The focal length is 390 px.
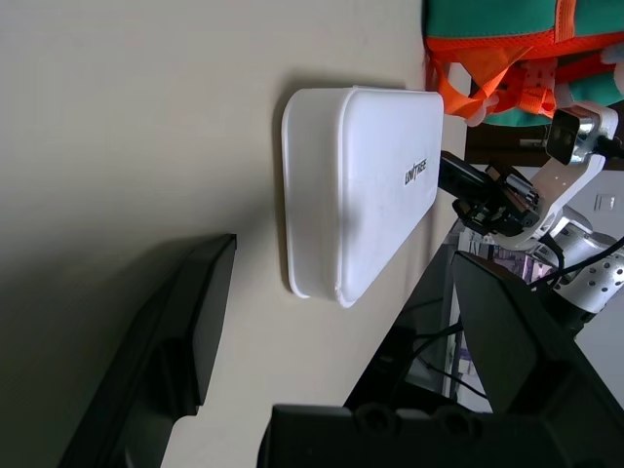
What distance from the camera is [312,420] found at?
6.0 cm
